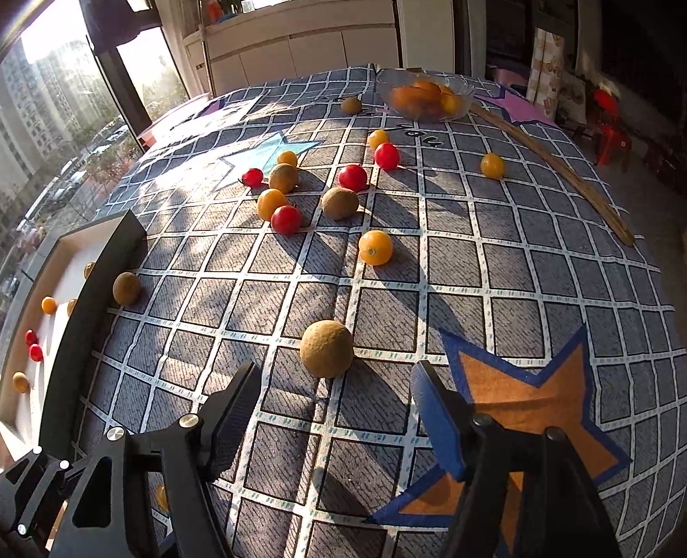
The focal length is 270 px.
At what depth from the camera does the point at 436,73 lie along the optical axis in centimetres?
41.8

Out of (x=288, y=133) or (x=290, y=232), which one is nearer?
(x=290, y=232)

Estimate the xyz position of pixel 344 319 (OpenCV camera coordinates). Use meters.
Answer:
(0.001, 0.022, 0.149)

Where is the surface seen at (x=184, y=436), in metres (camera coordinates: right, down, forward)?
(-0.045, 0.044, 0.059)

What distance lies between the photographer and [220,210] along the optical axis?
0.224 m

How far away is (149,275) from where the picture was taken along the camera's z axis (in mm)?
192

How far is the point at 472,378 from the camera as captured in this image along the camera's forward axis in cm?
12.0

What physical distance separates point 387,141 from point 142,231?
264 mm

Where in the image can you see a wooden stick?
(576, 180)

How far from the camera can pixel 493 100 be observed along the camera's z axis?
1.122ft

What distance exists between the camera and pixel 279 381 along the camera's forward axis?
131mm

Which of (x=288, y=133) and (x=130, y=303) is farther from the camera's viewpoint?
(x=288, y=133)

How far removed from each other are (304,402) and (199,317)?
3.61 inches

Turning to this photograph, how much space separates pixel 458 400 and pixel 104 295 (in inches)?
10.71

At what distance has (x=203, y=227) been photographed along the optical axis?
215 millimetres

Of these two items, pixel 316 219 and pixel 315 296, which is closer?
pixel 315 296

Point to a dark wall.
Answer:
[97, 304]

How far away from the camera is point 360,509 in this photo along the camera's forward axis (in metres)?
0.089

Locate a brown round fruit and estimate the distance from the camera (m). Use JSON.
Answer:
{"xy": [326, 349], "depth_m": 0.116}

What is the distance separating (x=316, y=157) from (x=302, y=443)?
246 mm
